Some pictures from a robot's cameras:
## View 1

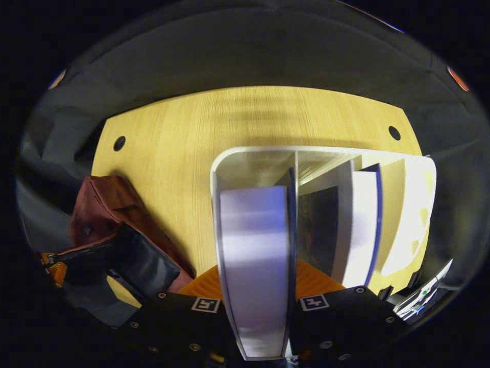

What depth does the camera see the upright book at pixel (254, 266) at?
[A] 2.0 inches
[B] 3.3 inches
B
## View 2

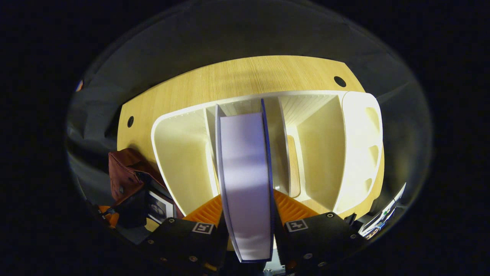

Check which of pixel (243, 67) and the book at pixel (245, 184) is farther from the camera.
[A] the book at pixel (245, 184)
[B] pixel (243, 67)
B
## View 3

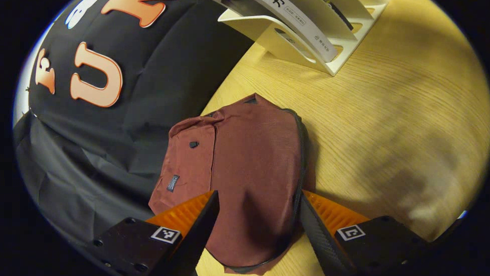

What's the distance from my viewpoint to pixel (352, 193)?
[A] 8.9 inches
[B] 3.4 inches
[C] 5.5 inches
C
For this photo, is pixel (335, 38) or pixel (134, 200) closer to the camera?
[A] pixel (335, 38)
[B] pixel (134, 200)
A
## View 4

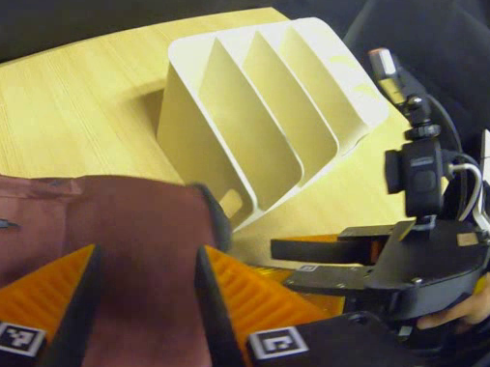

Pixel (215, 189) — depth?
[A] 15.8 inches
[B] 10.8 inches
A
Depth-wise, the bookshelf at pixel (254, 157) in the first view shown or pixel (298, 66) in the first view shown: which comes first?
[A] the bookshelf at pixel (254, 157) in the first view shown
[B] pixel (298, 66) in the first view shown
A
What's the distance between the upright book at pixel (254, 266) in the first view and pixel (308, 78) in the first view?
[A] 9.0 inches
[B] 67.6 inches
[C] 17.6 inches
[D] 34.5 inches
C
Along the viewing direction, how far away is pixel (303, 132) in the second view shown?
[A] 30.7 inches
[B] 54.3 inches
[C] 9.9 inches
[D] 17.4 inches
C
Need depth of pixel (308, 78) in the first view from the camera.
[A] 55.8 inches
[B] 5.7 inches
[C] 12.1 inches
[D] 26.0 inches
C
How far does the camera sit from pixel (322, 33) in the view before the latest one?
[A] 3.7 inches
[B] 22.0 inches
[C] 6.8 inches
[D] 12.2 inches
C
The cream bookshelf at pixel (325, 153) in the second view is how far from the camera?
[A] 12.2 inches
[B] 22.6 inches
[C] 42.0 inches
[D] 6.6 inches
D
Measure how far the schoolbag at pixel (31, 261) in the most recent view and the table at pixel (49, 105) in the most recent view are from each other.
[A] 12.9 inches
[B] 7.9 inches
A
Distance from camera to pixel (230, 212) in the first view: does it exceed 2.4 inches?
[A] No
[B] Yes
B
